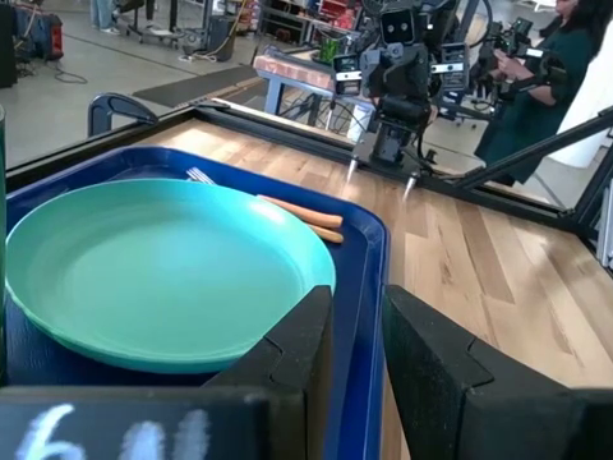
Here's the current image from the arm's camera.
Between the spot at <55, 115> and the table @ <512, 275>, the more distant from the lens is the spot at <55, 115>.
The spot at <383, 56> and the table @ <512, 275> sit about 335 mm from each other.
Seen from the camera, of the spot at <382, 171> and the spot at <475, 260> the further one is the spot at <382, 171>.
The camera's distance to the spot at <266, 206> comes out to 447 mm.
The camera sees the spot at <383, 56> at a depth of 549 mm.
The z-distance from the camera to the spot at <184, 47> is 5772 mm.
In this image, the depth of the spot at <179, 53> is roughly 5687 mm.
